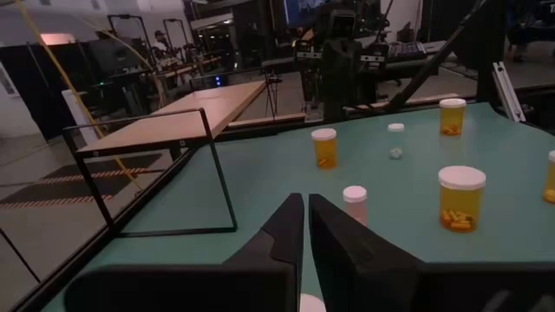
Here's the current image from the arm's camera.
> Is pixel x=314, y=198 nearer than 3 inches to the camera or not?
No.
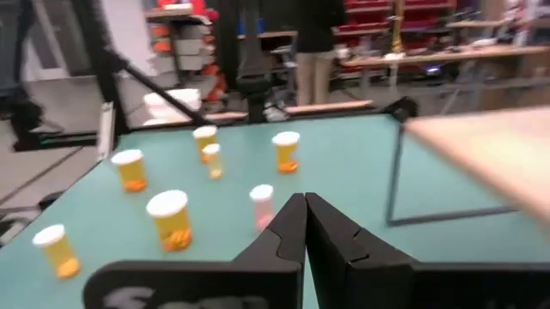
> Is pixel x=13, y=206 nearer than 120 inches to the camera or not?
Yes.
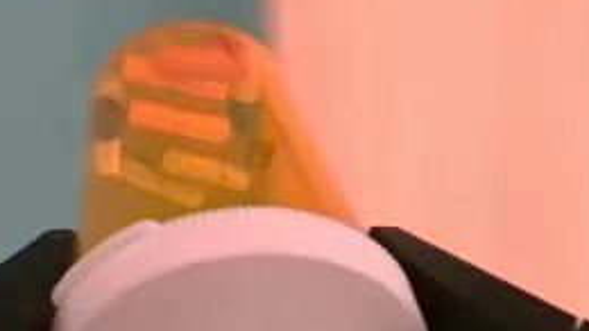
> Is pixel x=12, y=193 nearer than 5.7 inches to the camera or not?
No.
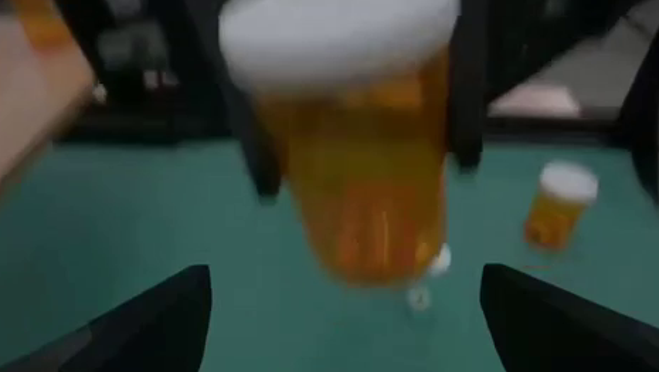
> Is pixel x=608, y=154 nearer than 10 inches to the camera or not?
No.
